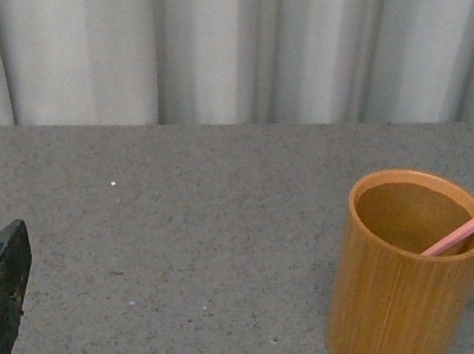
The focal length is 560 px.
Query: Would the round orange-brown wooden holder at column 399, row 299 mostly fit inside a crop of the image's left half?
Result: No.
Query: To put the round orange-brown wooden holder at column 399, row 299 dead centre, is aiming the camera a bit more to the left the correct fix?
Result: No.
